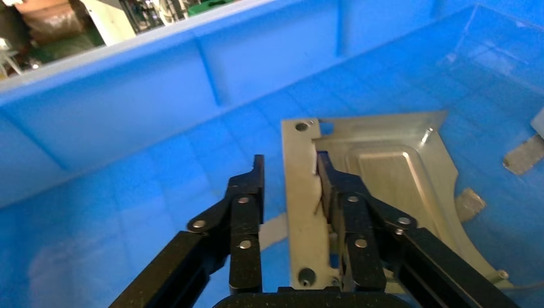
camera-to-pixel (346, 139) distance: 24.2 centimetres.
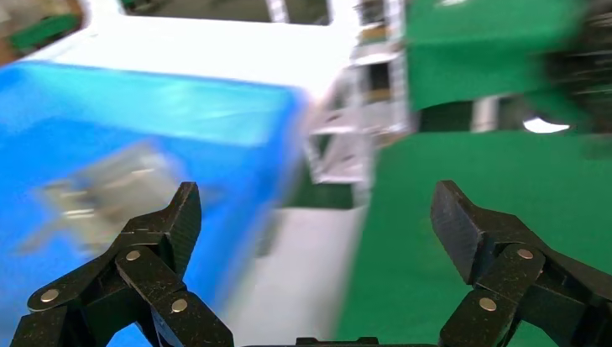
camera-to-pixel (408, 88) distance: 147.0 centimetres.
